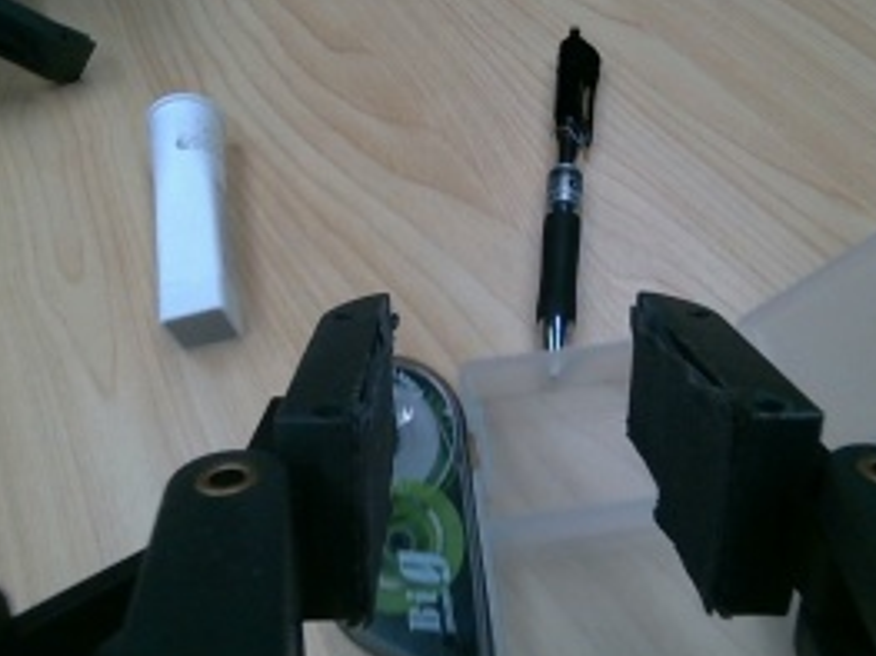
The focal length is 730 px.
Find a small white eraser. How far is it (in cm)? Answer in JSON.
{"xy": [201, 311], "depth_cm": 20.4}
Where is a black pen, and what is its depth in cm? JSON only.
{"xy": [577, 61], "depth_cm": 26.9}
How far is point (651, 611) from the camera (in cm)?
17.1
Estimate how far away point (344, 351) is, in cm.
9.0
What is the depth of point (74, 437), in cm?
20.7
